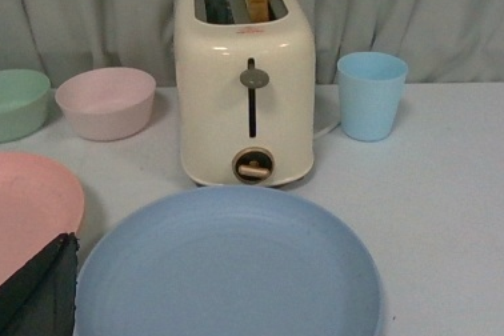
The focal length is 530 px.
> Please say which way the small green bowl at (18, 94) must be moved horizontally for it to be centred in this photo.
right
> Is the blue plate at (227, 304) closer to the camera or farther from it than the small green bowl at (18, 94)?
closer
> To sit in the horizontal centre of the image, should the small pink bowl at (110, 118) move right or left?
right
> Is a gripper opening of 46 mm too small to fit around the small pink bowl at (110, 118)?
yes
